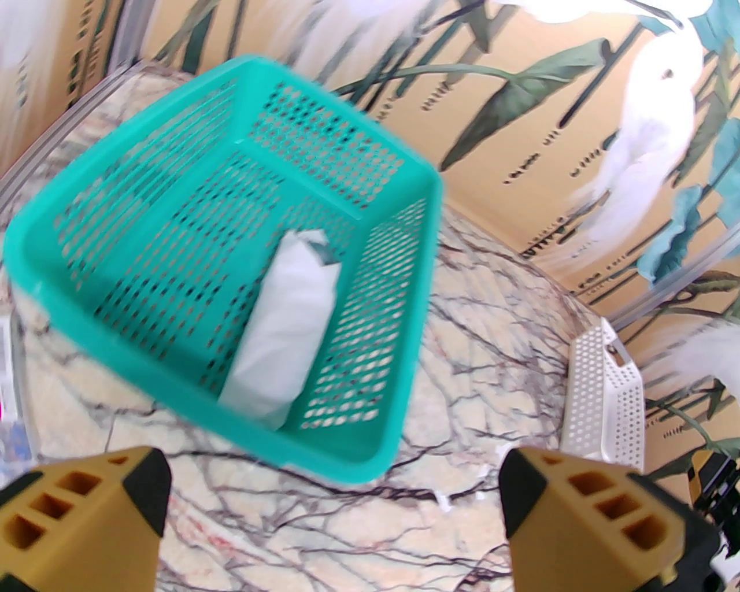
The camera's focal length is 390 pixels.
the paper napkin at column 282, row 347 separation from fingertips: 8.0 inches
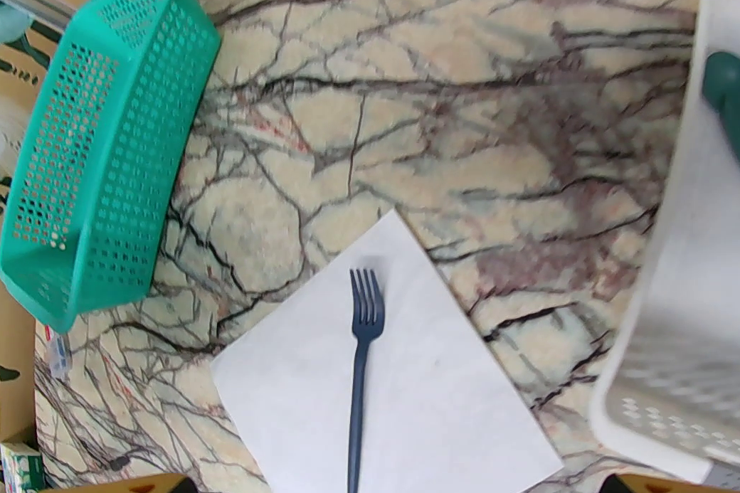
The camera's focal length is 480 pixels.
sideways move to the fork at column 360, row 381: Left by 1.2 inches
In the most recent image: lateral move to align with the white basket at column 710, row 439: Right by 5.9 inches
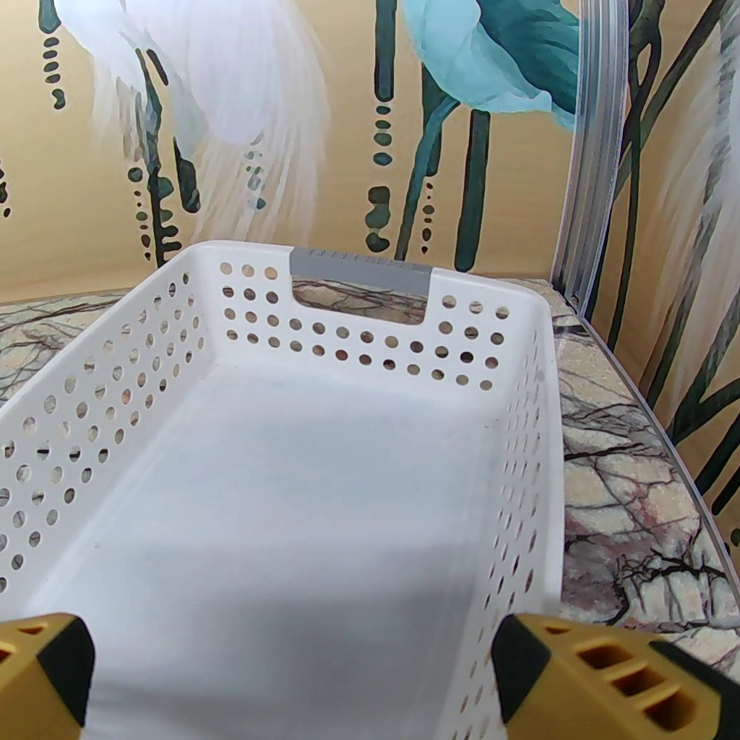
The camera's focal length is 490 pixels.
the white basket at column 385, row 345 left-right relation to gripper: Right
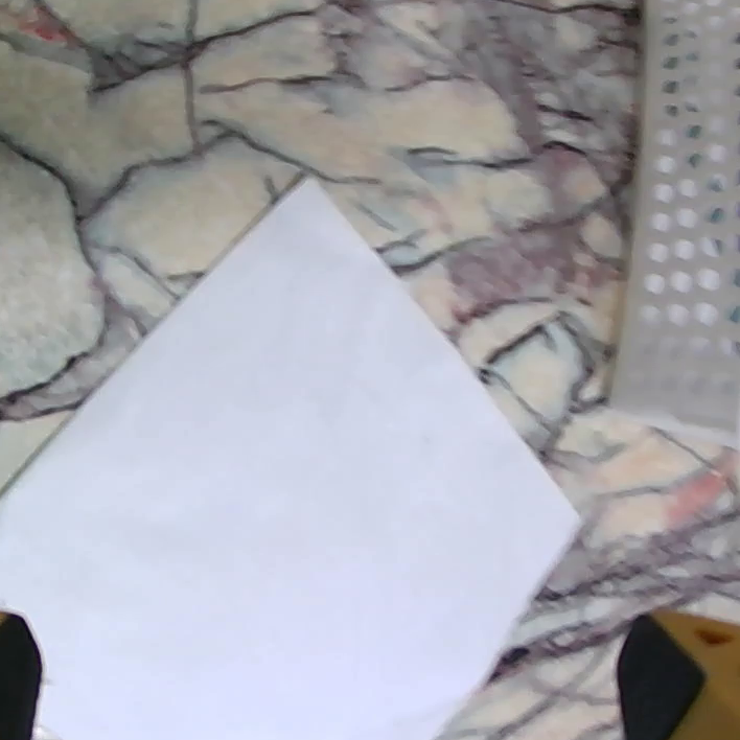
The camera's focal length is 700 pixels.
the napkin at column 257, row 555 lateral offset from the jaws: Left by 0.6 inches
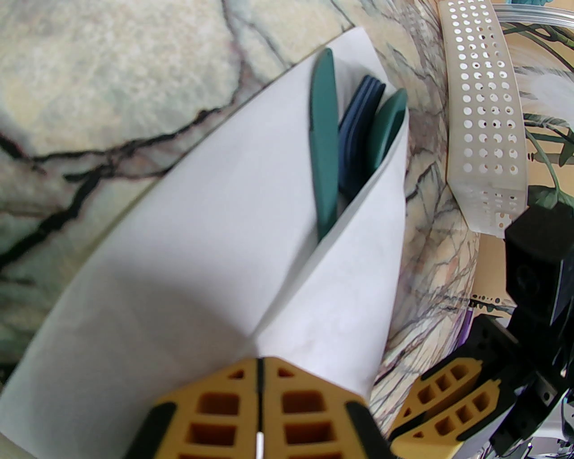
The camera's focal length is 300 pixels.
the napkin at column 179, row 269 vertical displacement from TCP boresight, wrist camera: Up by 1.5 inches
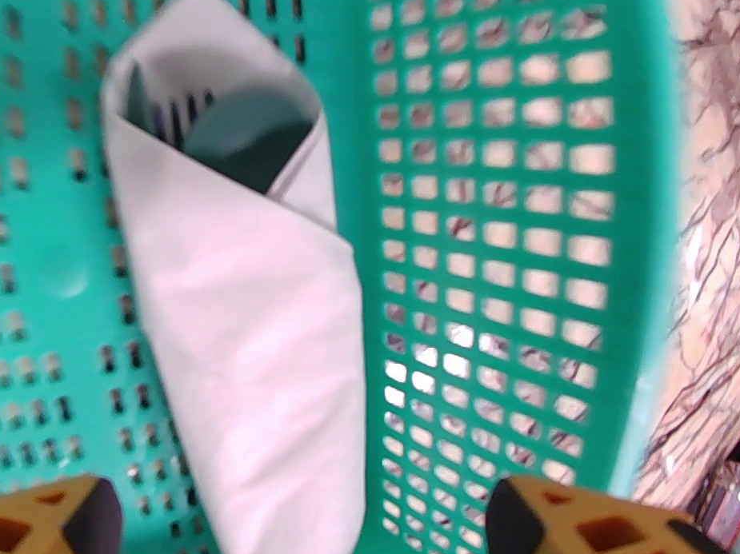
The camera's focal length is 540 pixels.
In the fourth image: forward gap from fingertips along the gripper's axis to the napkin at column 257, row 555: 4.0 inches
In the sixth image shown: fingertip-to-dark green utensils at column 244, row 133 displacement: Left by 0.3 inches, up by 1.7 inches, forward by 3.4 inches
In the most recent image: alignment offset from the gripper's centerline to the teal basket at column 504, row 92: Right by 2.2 inches, up by 2.4 inches
